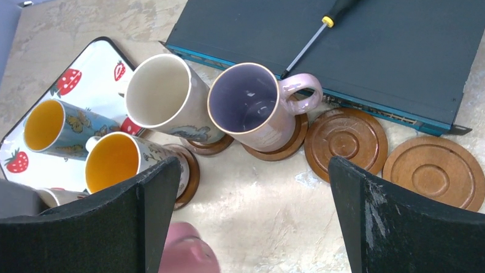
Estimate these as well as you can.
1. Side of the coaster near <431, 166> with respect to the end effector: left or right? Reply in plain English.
It's right for the coaster near <431, 166>.
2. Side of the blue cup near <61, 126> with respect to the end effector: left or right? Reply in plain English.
It's left for the blue cup near <61, 126>.
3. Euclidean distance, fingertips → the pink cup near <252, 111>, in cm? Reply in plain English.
The pink cup near <252, 111> is 25.2 centimeters away.
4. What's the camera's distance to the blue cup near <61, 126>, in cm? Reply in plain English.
Depth: 41.9 centimeters.
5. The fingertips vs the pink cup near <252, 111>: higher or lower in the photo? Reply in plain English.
The fingertips are lower in the photo.
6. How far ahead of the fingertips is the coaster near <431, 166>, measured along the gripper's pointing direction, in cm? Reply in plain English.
9.2 centimeters along the approach axis.
